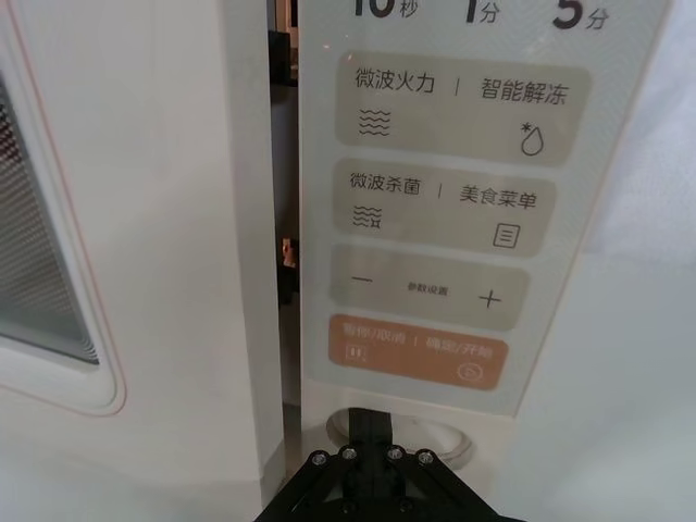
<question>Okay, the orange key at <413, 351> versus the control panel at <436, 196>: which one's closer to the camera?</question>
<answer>The control panel, it seems.</answer>
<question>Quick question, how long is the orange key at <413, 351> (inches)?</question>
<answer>Around 2.3 in long.</answer>
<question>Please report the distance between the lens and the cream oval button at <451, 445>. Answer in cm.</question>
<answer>Close to 16.4 cm.</answer>
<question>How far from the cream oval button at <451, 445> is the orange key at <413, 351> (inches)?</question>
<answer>Approximately 1.9 in.</answer>
